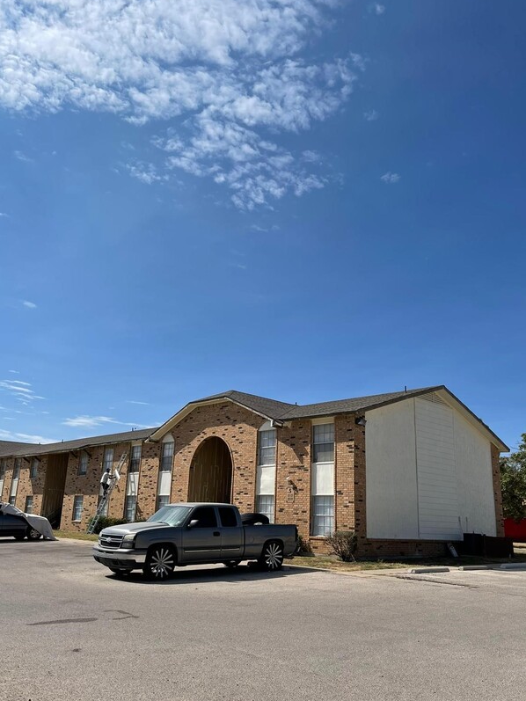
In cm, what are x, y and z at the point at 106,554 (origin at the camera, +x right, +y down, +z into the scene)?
(-361, 474, 1347)

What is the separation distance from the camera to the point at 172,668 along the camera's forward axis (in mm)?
5781

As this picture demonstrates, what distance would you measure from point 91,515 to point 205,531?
22120 mm

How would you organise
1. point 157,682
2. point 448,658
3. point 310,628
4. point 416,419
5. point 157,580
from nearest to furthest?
1. point 157,682
2. point 448,658
3. point 310,628
4. point 157,580
5. point 416,419

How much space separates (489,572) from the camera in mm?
18582

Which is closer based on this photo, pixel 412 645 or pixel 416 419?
pixel 412 645

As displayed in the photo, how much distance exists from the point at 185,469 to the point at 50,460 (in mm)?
17068

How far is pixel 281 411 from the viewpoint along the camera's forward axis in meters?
25.7

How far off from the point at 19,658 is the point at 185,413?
22936 millimetres

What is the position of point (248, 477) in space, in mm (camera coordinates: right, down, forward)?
(-610, 5345, 24496)

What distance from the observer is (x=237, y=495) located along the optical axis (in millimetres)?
24687

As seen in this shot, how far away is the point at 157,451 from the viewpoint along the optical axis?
99.3 ft

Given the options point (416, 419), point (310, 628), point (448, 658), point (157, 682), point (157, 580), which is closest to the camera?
point (157, 682)

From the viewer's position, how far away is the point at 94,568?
51.0 ft

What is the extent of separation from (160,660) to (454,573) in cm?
1412

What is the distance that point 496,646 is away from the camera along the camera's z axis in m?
7.43

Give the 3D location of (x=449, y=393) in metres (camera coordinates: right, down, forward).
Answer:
(8.21, 1.94, 25.89)

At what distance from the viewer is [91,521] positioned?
3252cm

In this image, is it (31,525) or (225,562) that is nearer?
(225,562)

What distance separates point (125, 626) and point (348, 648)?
118 inches

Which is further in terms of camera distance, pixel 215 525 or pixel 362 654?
pixel 215 525

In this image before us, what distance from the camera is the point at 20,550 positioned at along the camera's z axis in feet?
67.7

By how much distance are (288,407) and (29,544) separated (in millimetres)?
12369
